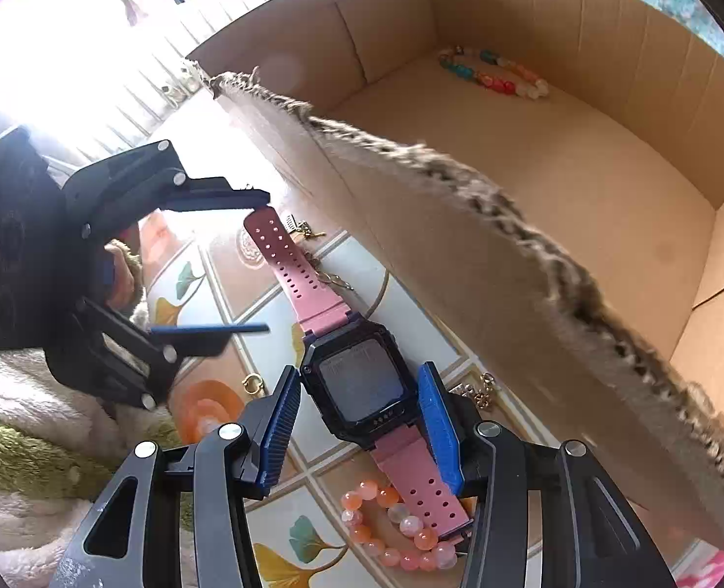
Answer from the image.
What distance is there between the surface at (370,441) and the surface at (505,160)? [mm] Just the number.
173

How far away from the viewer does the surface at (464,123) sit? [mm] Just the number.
176

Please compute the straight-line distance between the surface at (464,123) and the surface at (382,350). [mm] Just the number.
163

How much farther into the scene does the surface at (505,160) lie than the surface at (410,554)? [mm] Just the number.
49

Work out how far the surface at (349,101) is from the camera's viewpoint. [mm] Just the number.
204

